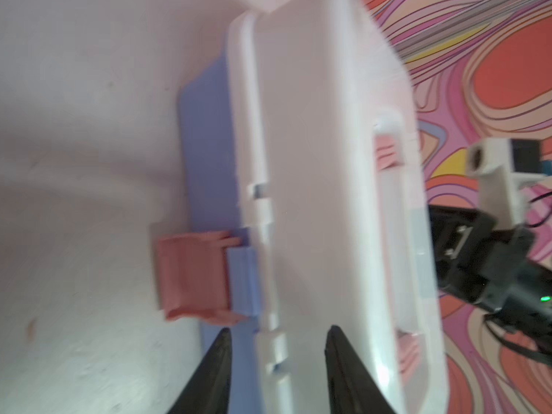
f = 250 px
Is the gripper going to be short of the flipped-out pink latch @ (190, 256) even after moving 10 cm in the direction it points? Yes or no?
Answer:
No.
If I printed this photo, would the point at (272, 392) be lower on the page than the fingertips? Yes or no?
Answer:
Yes.
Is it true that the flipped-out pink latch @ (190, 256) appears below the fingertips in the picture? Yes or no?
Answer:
No.
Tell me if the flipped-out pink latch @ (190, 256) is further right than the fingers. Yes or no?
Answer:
No.
